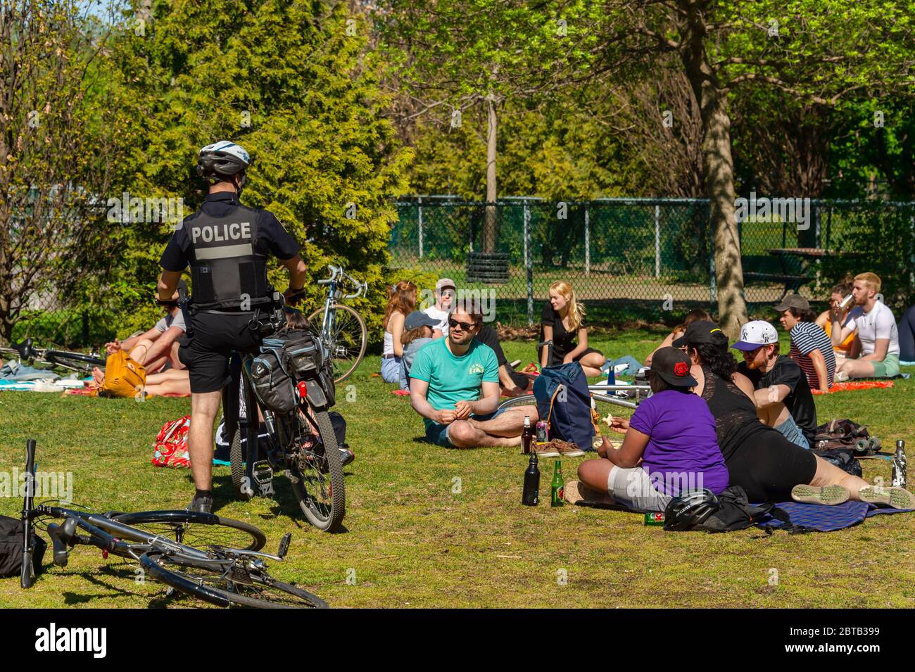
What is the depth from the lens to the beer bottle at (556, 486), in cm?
809.4
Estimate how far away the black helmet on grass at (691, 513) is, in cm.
723.0
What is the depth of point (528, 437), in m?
9.844
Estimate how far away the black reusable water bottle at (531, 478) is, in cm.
803.1
